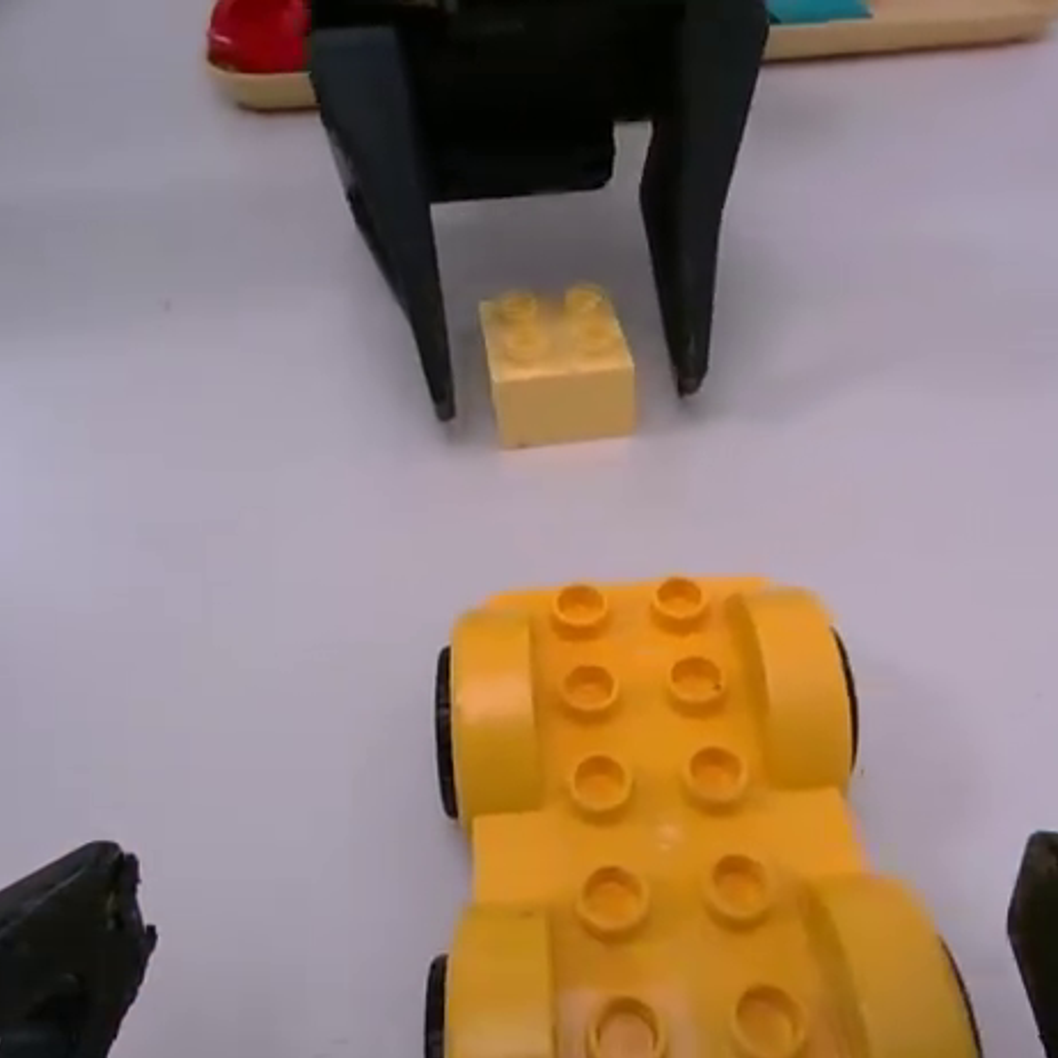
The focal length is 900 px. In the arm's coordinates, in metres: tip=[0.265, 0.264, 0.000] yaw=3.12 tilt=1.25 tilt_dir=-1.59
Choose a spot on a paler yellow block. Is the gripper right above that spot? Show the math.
Paler yellow block: pixel (559, 365)
Going straight down, the gripper lands at: (579, 955)
Error right in the picture: about -0.003 m
Error up in the picture: about 0.129 m
Picture right, in the arm's axes = (cos(yaw), sin(yaw)) = (cos(3.12), sin(3.12)) = (-1.000, 0.022)
Picture up, in the arm's axes = (-sin(yaw), cos(yaw)) = (-0.022, -1.000)
Move = error right * picture right + error up * picture up = -0.003 * (-1.000, 0.022) + 0.129 * (-0.022, -1.000) = (0.000, -0.129) m
Goal = tip + move = (0.265, 0.264) + (0.000, -0.129) = (0.265, 0.135) m
Length of the move = sqrt(0.000^2 + (-0.129)^2) = 0.129 m
Lined up (within 0.02 m)? 0.129 >= 0.02, so no
